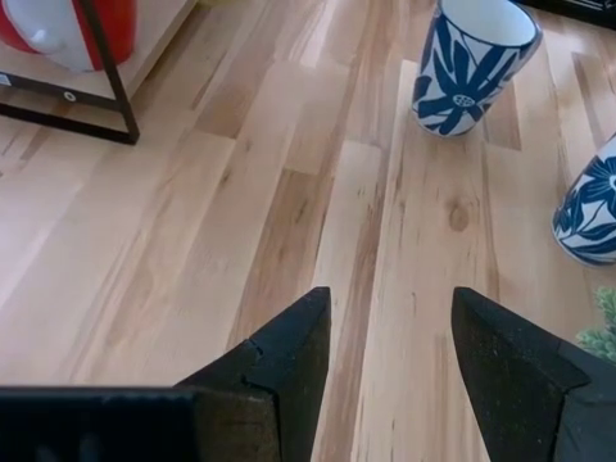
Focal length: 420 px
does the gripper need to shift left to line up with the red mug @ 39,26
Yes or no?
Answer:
yes
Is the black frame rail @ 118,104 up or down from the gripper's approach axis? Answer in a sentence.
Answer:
In gripper coordinates, the vertical direction toward the black frame rail @ 118,104 is up.
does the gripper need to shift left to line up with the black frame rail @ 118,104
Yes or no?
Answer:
yes
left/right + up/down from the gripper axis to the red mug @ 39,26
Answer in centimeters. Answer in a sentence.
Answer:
The in-plane displacement from the gripper axis to the red mug @ 39,26 amounts to 20.4 centimeters left and 8.9 centimeters up.
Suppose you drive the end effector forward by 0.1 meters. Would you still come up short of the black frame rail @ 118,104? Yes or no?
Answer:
yes
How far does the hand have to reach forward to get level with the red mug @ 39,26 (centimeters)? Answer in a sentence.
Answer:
Along where the gripper points, the separation between its tips and the red mug @ 39,26 is 17.8 centimeters.
